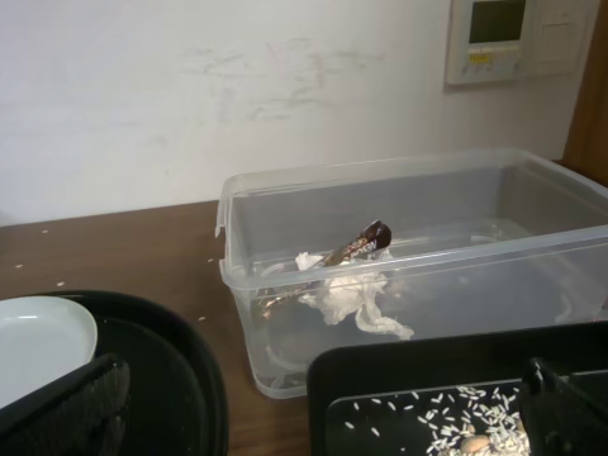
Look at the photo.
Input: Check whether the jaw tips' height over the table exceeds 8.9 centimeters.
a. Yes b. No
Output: a
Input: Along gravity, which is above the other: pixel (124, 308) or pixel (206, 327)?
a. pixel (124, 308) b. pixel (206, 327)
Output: a
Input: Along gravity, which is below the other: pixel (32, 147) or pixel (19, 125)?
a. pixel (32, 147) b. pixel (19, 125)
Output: a
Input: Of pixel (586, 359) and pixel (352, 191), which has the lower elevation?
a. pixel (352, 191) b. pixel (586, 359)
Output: b
